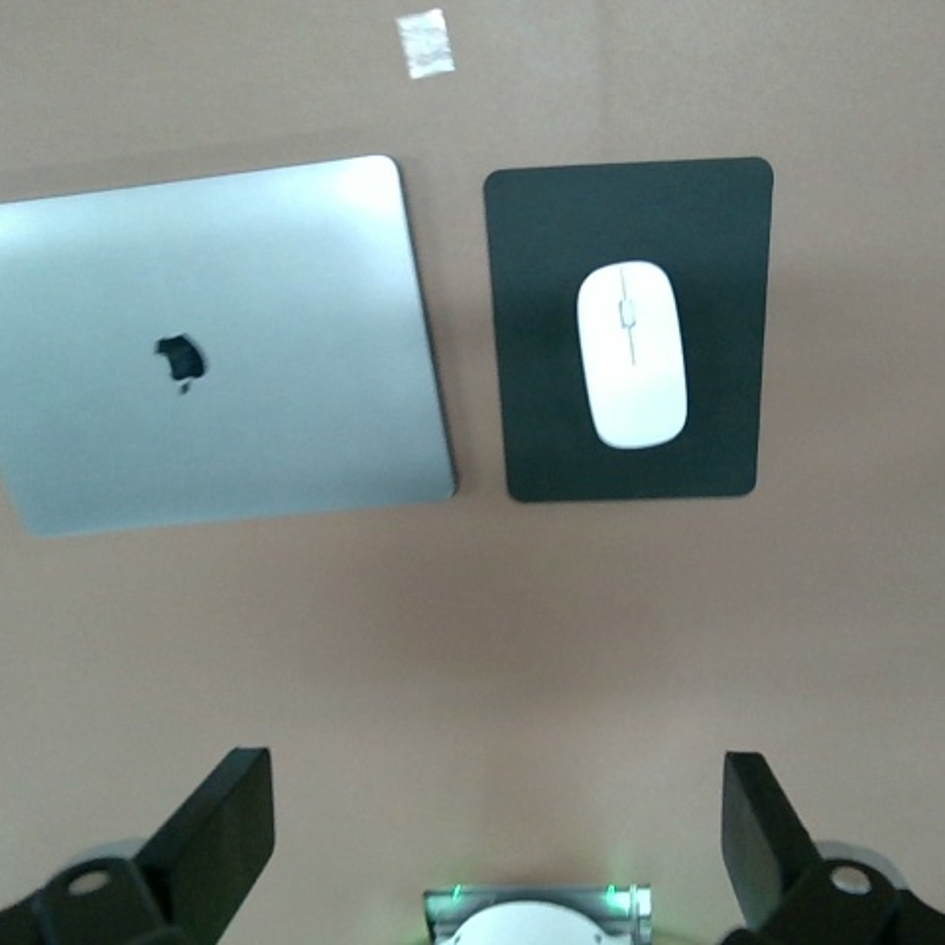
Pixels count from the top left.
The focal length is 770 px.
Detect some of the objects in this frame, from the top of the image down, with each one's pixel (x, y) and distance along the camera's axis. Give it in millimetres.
- silver tape piece: [424, 38], 403 mm
- black mouse pad: [705, 223], 435 mm
- white computer mouse: [627, 312], 447 mm

